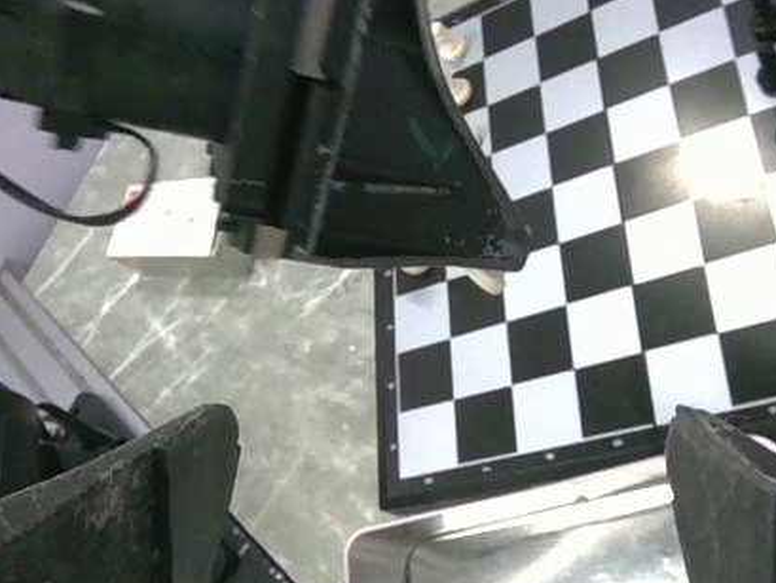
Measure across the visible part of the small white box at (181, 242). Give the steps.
Actual size ≈ 6.1 cm
Endpoints: (181, 181), (181, 276)
Apparent size = 276 - 181 = 95 px
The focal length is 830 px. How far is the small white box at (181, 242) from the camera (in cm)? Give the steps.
Distance from the camera = focal length * actual size / apparent size = 830 * 6.1 / 95 = 53.3 cm
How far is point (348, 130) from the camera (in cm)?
21.8
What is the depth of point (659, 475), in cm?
33.3
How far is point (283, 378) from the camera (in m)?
0.480
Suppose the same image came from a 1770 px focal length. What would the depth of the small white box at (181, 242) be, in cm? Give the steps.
Distance from the camera = focal length * actual size / apparent size = 1770 * 6.1 / 95 = 113.7 cm
